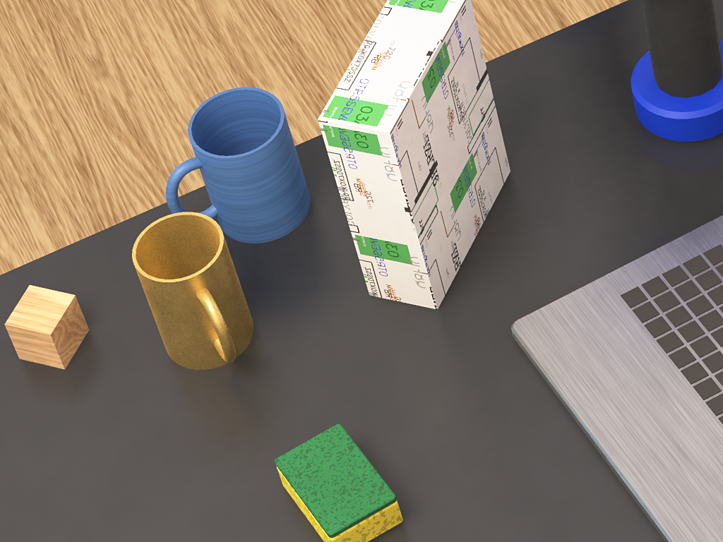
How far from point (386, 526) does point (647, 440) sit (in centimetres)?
20.9

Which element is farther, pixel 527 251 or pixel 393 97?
pixel 527 251

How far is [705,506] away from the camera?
2.246 m

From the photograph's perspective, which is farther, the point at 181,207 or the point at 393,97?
the point at 181,207

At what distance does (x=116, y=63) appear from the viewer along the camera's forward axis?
12.689 ft

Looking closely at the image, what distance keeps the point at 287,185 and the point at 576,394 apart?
325 mm

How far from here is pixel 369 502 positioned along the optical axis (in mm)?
2284

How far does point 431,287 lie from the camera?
2423mm

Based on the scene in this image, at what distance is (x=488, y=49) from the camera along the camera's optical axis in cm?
375.1

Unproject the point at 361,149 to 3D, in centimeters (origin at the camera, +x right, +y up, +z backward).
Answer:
(0.0, 9.4, -232.3)

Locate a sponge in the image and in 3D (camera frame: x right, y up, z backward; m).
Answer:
(338, 488), at (-0.017, -0.166, -2.299)

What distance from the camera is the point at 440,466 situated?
2336 mm

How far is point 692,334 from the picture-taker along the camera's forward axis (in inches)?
92.80

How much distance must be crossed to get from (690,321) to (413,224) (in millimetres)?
230

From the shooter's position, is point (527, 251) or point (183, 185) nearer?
point (527, 251)

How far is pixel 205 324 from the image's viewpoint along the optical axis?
2411 millimetres

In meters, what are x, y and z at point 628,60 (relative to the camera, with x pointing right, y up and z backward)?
(0.229, 0.181, -2.591)

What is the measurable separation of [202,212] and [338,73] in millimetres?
1267
